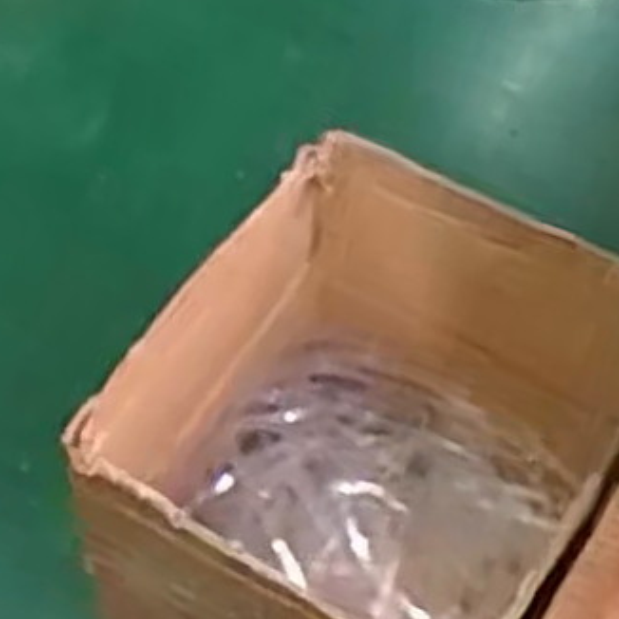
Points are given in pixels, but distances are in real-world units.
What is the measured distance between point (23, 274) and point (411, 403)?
71.9 cm

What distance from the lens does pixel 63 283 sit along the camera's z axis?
170.0 cm

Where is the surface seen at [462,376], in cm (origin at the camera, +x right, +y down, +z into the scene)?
(11.7, 5.2, 111.3)

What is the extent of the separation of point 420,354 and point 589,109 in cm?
85.4

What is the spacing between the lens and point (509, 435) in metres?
1.124

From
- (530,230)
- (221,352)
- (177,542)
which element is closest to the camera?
(177,542)

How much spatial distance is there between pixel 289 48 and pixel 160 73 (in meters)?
0.185

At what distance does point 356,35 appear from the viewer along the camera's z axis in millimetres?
2042

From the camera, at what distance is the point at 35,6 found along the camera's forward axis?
2.030m

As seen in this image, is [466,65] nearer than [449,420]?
No

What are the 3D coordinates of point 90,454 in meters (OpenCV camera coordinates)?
(-0.132, 0.087, 0.855)

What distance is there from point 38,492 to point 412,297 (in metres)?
0.633

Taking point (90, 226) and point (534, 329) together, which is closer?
point (534, 329)

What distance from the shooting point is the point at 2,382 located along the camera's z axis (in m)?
1.620

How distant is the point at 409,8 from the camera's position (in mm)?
2066

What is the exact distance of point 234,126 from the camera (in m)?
1.881

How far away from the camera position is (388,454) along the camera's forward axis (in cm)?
111.6

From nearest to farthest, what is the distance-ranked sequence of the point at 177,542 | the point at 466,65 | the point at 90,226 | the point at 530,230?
the point at 177,542
the point at 530,230
the point at 90,226
the point at 466,65

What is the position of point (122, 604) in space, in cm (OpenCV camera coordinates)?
(-13.7, 21.7, 103.3)

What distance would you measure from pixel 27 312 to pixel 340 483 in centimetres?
70.0

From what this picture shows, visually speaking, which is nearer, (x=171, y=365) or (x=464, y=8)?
(x=171, y=365)

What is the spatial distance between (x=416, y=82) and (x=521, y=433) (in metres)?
0.918

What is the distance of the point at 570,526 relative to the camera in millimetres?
836
